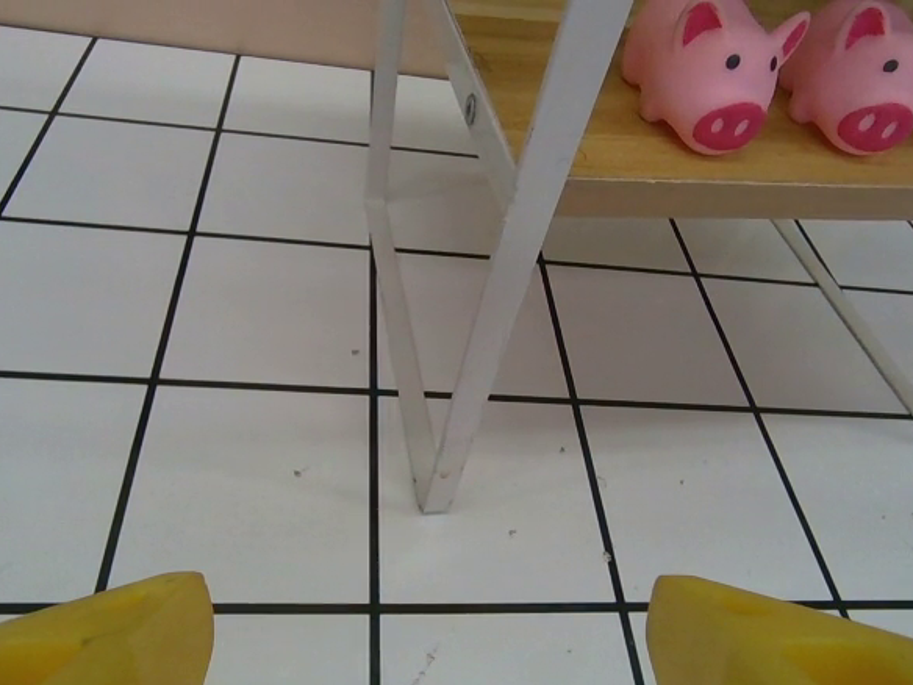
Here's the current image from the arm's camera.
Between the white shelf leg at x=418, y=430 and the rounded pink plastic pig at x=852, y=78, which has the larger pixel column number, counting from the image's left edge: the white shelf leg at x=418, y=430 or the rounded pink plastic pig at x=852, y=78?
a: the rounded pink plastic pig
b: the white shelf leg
a

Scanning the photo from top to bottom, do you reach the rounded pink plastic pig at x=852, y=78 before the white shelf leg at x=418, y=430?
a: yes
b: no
a

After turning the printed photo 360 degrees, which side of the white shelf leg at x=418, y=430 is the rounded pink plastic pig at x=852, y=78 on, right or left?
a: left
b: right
b

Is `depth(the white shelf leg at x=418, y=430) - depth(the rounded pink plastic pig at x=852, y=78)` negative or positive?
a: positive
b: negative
a

